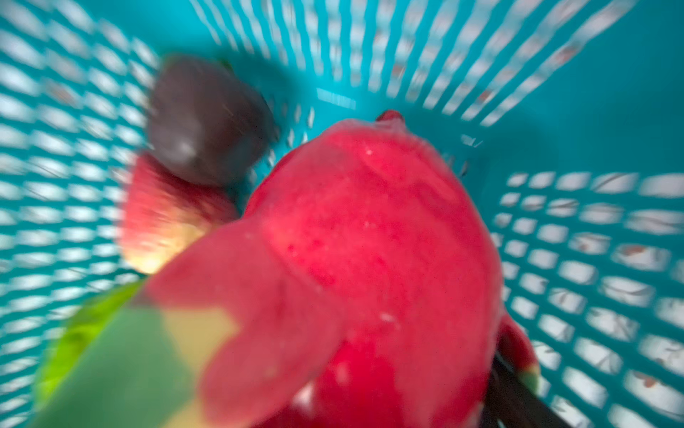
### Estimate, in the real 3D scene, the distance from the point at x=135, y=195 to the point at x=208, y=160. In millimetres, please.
About 49 millimetres.

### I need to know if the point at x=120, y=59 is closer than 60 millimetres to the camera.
Nope.

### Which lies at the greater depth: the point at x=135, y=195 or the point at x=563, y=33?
The point at x=135, y=195.

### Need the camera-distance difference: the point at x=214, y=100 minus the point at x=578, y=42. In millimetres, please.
About 31 millimetres.

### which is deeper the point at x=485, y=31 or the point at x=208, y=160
The point at x=208, y=160.

